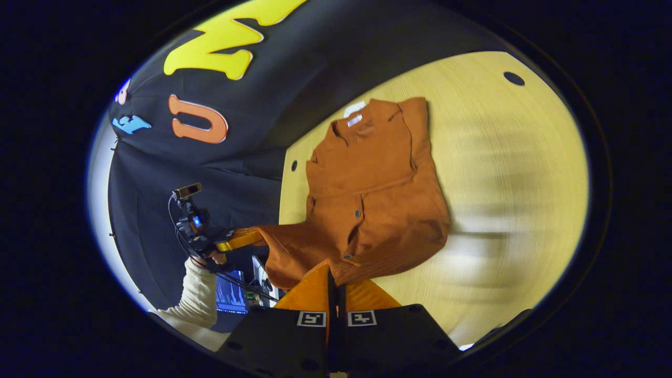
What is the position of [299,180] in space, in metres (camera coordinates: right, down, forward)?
(-0.152, -0.057, 0.673)

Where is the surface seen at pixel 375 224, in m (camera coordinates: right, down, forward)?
(0.079, 0.072, 0.334)

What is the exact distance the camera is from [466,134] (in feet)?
0.698

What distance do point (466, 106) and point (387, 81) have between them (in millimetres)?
263

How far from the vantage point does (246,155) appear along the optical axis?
790mm

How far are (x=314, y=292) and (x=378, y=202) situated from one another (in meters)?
0.272

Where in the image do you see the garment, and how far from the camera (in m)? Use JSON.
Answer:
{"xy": [378, 189], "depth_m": 0.335}

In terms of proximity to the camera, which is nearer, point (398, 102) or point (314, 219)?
point (398, 102)

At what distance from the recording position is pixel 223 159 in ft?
2.528

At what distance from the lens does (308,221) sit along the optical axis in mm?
534

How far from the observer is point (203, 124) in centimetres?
44.0

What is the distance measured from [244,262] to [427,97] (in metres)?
1.472

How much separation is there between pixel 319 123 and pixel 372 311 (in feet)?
2.231

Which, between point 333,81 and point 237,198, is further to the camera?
point 237,198

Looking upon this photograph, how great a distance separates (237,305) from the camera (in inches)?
31.96

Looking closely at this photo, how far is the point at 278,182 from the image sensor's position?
1.038 meters

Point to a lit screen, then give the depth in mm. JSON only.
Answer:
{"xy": [230, 296], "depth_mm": 816}

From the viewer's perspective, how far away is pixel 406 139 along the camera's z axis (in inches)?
11.30

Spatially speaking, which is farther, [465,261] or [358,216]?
[358,216]
